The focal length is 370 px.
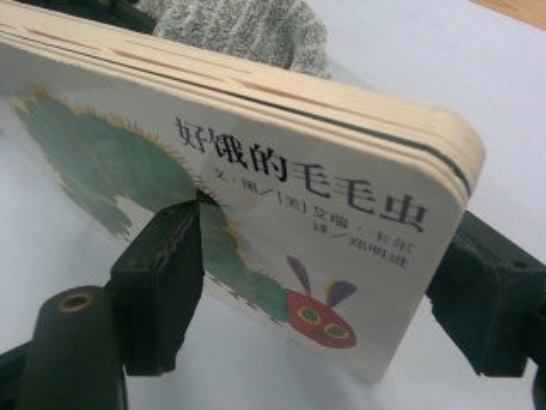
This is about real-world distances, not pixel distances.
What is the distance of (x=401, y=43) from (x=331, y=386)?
10.67 inches

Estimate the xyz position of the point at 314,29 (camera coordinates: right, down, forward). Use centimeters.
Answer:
(2.5, -10.6, 22.4)

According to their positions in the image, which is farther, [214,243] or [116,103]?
[214,243]

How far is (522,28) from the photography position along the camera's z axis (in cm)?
29.8

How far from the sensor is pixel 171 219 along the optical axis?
8.3 centimetres

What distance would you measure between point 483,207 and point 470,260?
0.143 meters

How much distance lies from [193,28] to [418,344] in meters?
0.204

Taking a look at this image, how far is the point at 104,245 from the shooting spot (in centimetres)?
20.8

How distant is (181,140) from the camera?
0.070m

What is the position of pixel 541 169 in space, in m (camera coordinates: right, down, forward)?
(0.150, -0.020, 0.204)

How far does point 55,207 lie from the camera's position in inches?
9.11

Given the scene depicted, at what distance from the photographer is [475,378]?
0.474ft

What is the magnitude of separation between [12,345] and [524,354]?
207 mm

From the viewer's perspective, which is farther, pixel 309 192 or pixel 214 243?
pixel 214 243

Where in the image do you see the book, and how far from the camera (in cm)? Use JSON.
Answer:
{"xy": [256, 163], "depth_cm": 6.2}

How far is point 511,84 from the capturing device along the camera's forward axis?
25.4 centimetres

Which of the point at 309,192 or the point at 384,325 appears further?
the point at 384,325

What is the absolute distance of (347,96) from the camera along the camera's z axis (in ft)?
0.171
